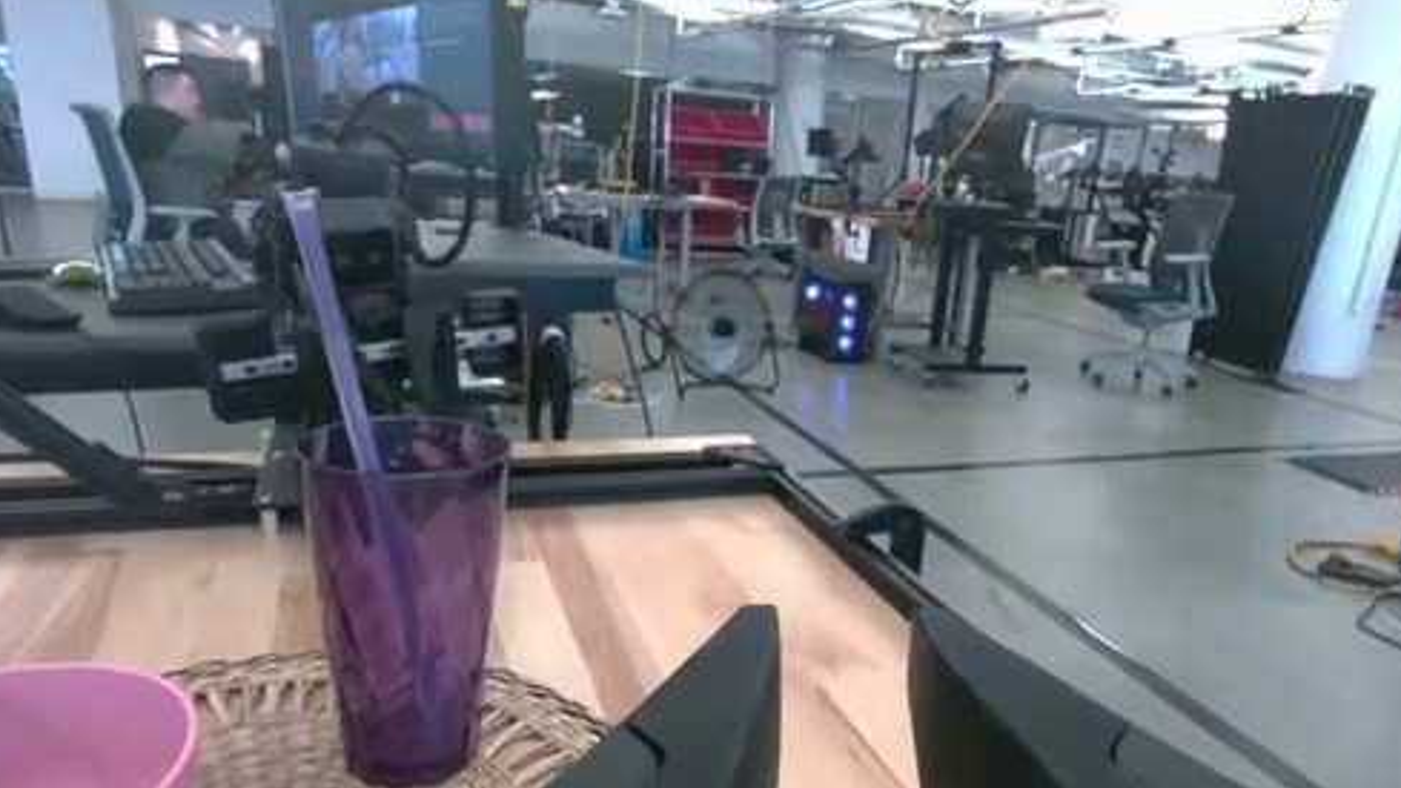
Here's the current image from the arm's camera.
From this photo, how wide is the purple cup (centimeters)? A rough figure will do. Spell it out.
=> seven centimetres
